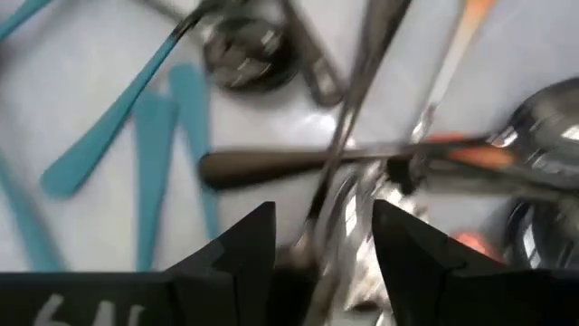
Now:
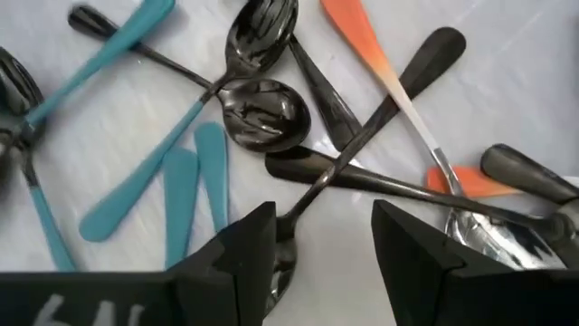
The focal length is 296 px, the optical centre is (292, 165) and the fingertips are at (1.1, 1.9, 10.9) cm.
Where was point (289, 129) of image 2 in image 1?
[274, 67]
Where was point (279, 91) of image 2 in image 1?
[261, 26]
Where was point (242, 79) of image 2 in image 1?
[220, 11]
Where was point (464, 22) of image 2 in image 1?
out of view
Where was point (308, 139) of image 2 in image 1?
[291, 86]
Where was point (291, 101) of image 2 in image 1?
[273, 38]
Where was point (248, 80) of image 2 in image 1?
[227, 13]
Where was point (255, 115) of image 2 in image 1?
[236, 52]
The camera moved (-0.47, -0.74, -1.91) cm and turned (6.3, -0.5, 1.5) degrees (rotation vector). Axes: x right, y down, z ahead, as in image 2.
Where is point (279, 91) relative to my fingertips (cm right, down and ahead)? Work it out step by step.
Same point in image 1: (261, 26)
Lens distortion: small
Corrected for the turn = (261, 26) rotated by (-6.3, 0.5, -1.5) degrees = (262, 65)
Parallax in y = 65 - 91 = -26 px
Pixels from centre = 65 - 165 = -100 px
Depth = (focal length × move down - pixels from centre × move ahead) / parallax = (296 × (-0.74) - (-100) × (-1.91)) / (-26) = (-219.04 - 191) / (-26) = -410.04 / (-26) = 15.8 cm
Right of the camera = (x - centre x) × depth / focal length = (279 - 292) × 15.8 / 296 = -0.7 cm
Down from the camera = (y - centre y) × depth / focal length = (91 - 165) × 15.8 / 296 = -4.0 cm
From the fingertips = (right, down, depth) - fingertips = (-0.7, -4.0, 15.8) - (1.1, 1.9, 10.9) = (-1.8, -5.9, 4.9) cm
Between the fingers? no
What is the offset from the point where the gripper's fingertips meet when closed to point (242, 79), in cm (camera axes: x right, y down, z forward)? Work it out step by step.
Same point in image 1: (220, 11)
Lens distortion: small
Corrected for the turn = (220, 11) rotated by (-6.3, 0.5, -1.5) degrees = (223, 52)
Parallax in y = 52 - 79 = -27 px
Pixels from centre = 52 - 165 = -113 px
Depth = (focal length × move down - pixels from centre × move ahead) / parallax = (296 × (-0.74) - (-113) × (-1.91)) / (-27) = (-219.04 - 215.83) / (-27) = -434.87 / (-27) = 16.1 cm
Right of the camera = (x - centre x) × depth / focal length = (242 - 292) × 16.1 / 296 = -2.7 cm
Down from the camera = (y - centre y) × depth / focal length = (79 - 165) × 16.1 / 296 = -4.7 cm
From the fingertips = (right, down, depth) - fingertips = (-2.7, -4.7, 16.1) - (1.1, 1.9, 10.9) = (-3.8, -6.6, 5.2) cm
Between the fingers? no
